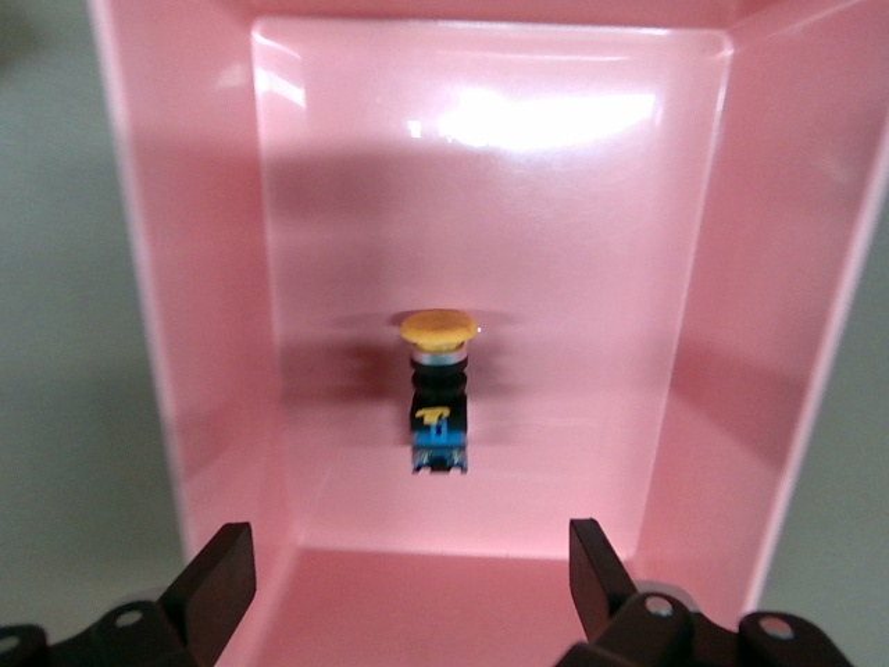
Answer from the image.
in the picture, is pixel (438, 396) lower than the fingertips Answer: No.
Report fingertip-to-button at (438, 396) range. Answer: About 0.110 m.
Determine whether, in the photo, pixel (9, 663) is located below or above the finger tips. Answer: Below.
